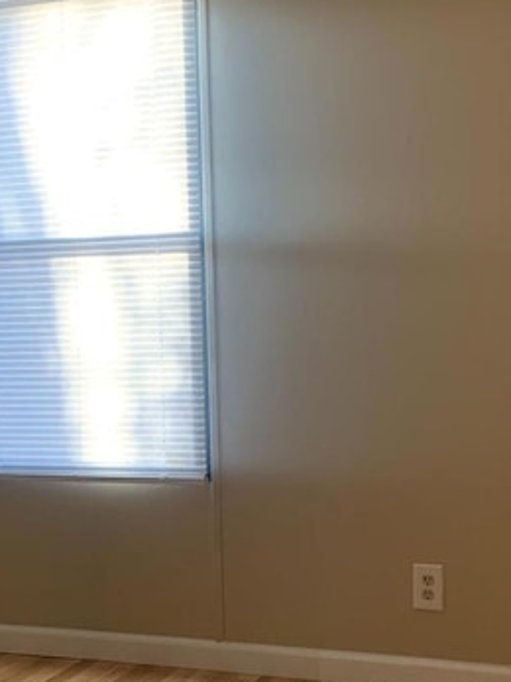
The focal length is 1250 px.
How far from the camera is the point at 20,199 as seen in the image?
161 inches

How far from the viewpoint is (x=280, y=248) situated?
3840 millimetres

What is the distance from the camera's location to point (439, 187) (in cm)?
368

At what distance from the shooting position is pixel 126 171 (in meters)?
3.96

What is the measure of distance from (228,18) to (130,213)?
0.66 m

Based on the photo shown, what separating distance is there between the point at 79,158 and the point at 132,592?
1412mm

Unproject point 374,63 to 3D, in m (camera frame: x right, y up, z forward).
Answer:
(0.34, 0.80, 3.74)

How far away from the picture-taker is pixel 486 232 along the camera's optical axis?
3631 millimetres

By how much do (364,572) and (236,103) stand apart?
1479 mm

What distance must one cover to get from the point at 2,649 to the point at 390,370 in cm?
167

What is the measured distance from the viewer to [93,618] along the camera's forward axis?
4091mm

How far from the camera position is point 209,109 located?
390cm

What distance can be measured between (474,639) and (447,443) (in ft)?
1.93

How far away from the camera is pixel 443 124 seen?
12.0 ft

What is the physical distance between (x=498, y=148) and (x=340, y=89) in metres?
0.50

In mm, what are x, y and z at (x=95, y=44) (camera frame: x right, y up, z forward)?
(-504, 925, 3992)

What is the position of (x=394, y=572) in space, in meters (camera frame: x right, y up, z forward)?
(0.42, -0.70, 3.75)

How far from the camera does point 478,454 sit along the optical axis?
144 inches
